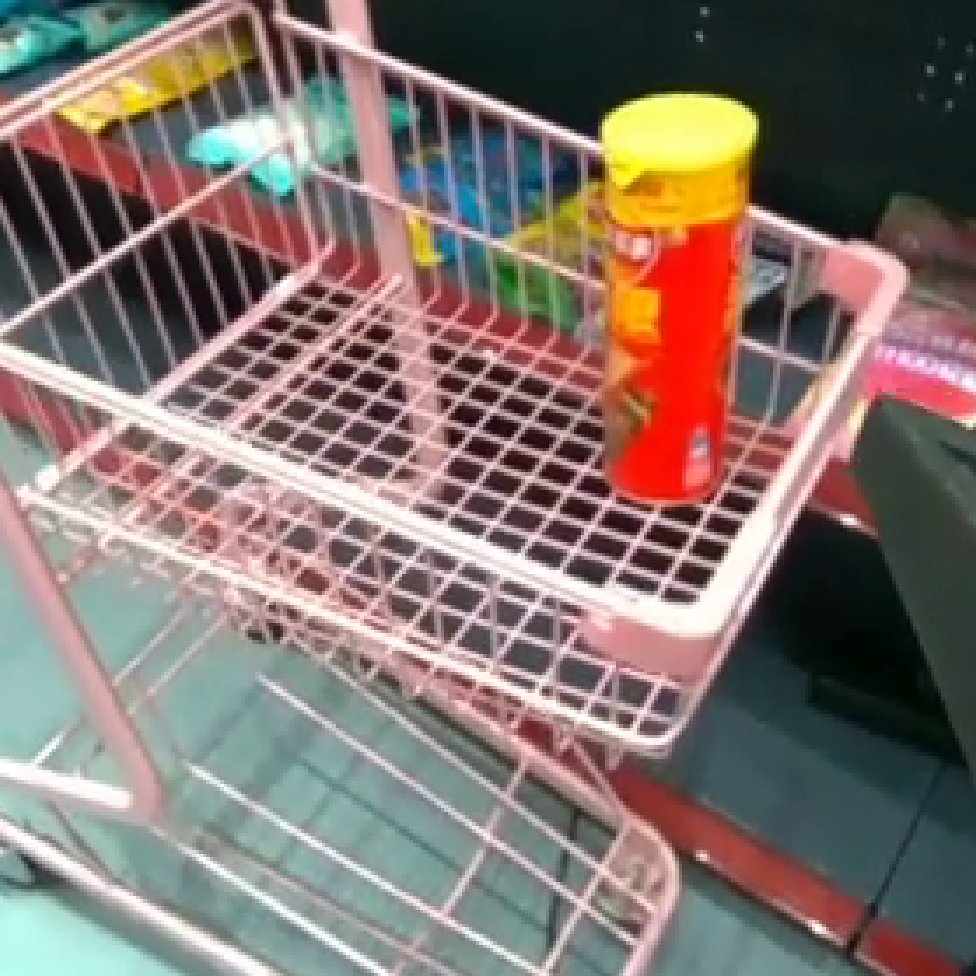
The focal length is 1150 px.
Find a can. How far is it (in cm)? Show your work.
Location: (673, 134)
Edges: (606, 299), (739, 299)
Size in pixels = 739 − 606 = 133 px
True size ≈ 6.2 cm
Distance from the camera = focal length × true size ÷ size in pixels = 1150 × 6.2 ÷ 133 = 53.6 cm
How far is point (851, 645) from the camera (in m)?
1.082
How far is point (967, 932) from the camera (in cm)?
94.8
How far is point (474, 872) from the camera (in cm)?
104.0
